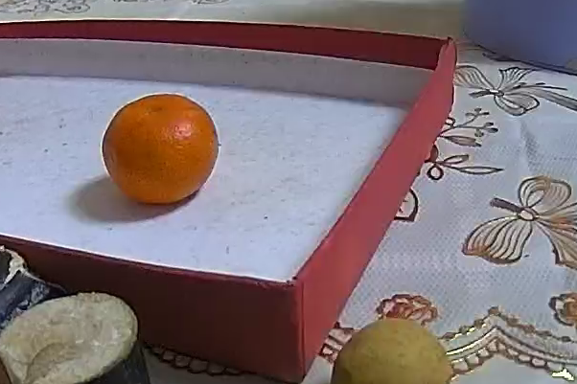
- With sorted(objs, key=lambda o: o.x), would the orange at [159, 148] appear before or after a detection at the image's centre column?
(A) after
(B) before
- B
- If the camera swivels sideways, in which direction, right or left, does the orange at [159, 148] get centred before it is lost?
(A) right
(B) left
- B
